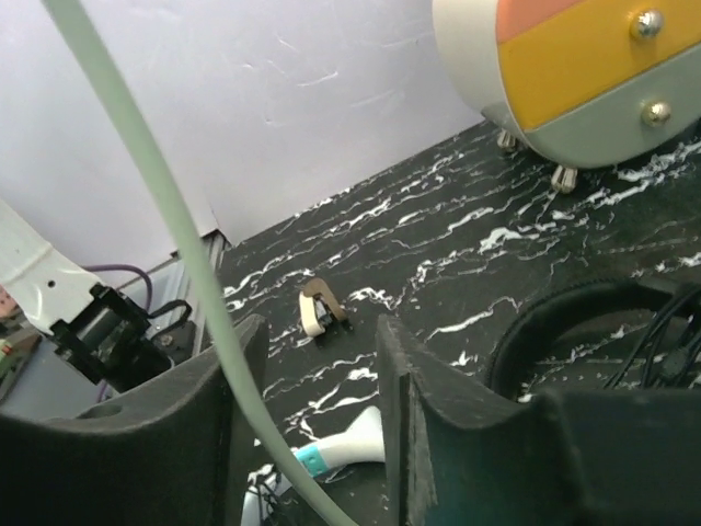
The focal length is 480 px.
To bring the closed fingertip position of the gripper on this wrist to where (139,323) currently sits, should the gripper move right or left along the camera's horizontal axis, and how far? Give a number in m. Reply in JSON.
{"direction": "left", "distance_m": 0.207}

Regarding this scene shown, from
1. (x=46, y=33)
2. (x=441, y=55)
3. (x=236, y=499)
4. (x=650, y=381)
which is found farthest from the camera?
(x=46, y=33)

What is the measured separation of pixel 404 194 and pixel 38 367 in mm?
631

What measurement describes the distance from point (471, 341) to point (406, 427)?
1.100 feet

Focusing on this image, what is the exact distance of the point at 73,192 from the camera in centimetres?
72.9

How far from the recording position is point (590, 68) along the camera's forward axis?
0.40 metres

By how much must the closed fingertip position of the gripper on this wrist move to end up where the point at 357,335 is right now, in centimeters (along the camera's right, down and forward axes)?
(1.6, 5.2, 31.4)

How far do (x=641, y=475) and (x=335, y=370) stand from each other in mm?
420

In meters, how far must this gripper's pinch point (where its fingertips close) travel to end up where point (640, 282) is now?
0.26

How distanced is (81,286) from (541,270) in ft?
1.41

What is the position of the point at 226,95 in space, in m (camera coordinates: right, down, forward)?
(-0.178, -0.238, 0.676)

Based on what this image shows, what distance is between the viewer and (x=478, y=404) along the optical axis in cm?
7.4

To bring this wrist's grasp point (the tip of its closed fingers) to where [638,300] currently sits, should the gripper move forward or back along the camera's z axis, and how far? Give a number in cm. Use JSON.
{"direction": "forward", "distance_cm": 16.9}

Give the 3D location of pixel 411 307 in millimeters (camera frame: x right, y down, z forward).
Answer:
(59, 43, 459)

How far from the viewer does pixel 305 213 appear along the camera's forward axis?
0.71 meters

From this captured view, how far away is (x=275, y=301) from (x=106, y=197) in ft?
1.21

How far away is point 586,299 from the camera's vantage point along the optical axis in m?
0.33

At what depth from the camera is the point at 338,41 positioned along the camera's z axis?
65.1 centimetres

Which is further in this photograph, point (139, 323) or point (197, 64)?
point (197, 64)

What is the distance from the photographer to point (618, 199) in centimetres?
44.2

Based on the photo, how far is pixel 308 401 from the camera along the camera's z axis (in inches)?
16.82

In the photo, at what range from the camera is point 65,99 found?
2.139 feet

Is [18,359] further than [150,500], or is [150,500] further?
[18,359]

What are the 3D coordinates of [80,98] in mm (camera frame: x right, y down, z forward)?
(-376, -230, 654)

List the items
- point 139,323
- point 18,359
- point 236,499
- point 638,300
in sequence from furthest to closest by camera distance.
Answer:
point 18,359
point 139,323
point 638,300
point 236,499

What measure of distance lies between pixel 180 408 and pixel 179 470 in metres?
0.01

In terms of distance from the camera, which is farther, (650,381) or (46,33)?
(46,33)
